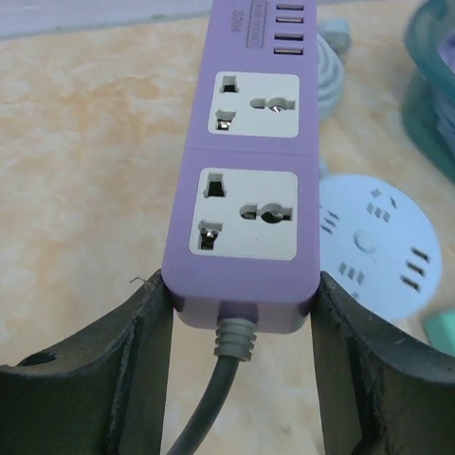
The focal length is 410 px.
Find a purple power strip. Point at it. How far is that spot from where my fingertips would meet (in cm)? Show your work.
Where the fingertips would meet: at (243, 280), depth ≈ 14.9 cm
Purple power strip: at (261, 35), depth ≈ 17.5 cm
Forward = object depth - fingertip depth = 17.5 - 14.9 = 2.6 cm
Right of the fingertips ≈ 0.7 cm
Down from the fingertips ≈ -10.2 cm
Distance = √(forward² + right² + down²) = √(2.6² + 0.7² + (-10.2)²) = 10.5 cm
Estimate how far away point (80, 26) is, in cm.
37.5
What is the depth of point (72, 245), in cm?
27.2
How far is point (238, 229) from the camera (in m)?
0.130
